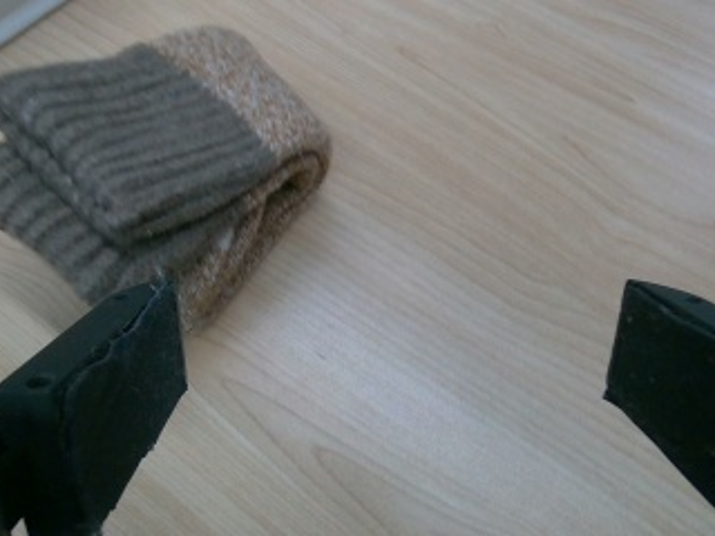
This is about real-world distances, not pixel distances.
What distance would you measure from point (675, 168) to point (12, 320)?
356 millimetres

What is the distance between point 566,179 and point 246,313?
18.9 centimetres

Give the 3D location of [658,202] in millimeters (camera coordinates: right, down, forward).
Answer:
(169, -37, 272)

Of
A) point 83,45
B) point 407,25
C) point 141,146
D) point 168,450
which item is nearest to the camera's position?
point 141,146

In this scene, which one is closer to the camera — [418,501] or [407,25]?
[418,501]

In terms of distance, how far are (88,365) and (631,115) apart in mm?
331

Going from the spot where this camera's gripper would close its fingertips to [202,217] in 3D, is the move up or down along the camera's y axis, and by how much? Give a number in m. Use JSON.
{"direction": "up", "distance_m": 0.026}

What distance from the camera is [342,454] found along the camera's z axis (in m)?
0.20

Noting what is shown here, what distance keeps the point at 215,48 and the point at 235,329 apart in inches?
4.80

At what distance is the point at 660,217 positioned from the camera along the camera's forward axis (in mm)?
268

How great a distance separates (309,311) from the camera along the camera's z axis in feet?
0.74

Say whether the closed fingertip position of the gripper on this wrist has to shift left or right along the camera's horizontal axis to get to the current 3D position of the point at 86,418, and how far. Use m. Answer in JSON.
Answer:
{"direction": "left", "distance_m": 0.042}

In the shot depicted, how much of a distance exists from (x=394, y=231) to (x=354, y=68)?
0.12 meters

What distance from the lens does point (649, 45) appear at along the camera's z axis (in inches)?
13.00

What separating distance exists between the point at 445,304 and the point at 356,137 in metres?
0.11

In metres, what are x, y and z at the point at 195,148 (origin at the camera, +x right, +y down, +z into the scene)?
(-0.058, -0.042, 0.171)

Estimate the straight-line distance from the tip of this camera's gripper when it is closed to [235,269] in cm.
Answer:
10.9

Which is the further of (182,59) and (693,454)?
(182,59)

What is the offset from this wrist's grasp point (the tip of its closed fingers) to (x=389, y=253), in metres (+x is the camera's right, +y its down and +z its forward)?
(0.009, -0.016, 0.130)

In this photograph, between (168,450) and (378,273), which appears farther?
(378,273)

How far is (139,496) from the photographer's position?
0.609 ft

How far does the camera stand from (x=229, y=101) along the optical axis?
193 millimetres

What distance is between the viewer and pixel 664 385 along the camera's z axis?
7.9cm

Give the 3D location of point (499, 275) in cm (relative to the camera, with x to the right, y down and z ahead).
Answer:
(7.1, 0.4, 24.3)

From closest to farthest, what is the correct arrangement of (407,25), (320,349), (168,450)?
(168,450)
(320,349)
(407,25)

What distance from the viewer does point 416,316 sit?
22.9cm

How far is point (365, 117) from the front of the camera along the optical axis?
0.914 ft
